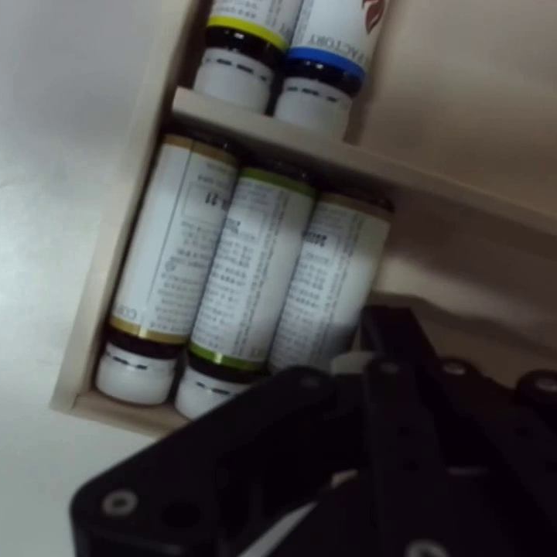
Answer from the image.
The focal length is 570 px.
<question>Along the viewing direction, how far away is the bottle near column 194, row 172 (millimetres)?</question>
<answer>149 mm</answer>
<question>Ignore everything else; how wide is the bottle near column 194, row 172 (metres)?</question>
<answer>0.022 m</answer>
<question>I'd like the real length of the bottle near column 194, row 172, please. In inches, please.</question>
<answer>3.0 in</answer>
